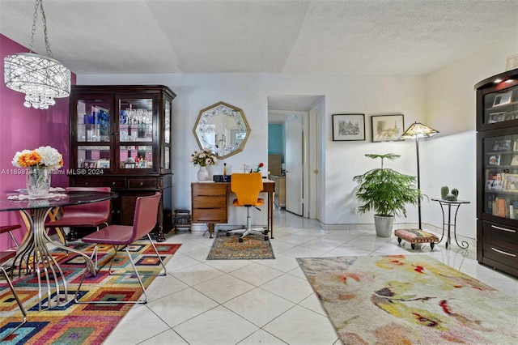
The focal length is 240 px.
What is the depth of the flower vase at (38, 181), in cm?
200.2
